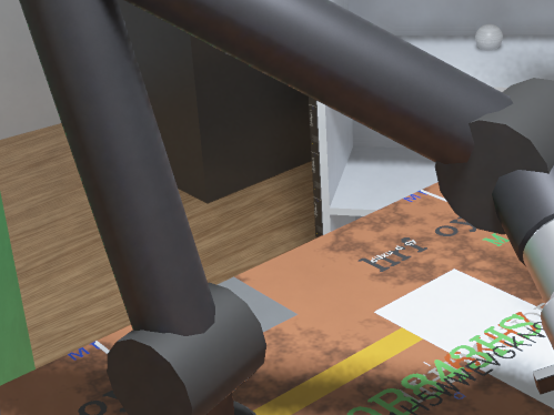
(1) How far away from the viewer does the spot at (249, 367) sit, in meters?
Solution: 0.655 m
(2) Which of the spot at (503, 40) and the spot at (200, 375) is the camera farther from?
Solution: The spot at (503, 40)
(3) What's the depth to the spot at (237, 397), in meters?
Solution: 0.774 m
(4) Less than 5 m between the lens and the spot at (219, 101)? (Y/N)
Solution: Y
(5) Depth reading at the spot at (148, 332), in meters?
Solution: 0.622 m
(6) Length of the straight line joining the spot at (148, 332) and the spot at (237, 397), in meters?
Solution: 0.173 m
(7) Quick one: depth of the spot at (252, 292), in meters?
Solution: 0.910 m
